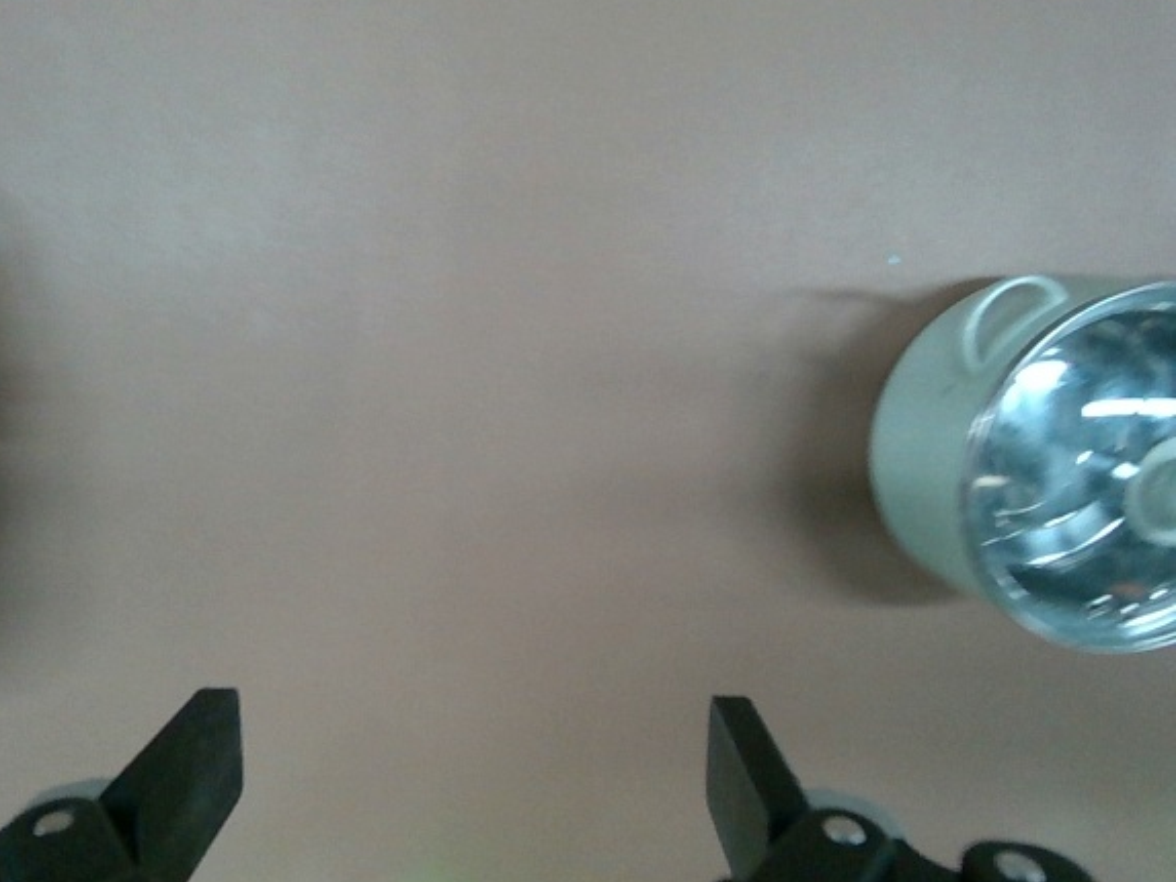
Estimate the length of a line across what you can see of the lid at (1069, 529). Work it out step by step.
Physical size ≈ 21.1 cm
Edge pixels: (1069, 316), (1069, 645)
Size in pixels = 645 − 316 = 329 px
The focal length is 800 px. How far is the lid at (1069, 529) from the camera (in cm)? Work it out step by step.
Distance from the camera = focal length × physical size / size in pixels = 800 × 21.1 / 329 = 51.3 cm
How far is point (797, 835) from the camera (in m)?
0.106
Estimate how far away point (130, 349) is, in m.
0.575
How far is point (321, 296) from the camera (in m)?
0.577
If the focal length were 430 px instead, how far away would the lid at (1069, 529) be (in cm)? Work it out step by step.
Distance from the camera = focal length × physical size / size in pixels = 430 × 21.1 / 329 = 27.6 cm
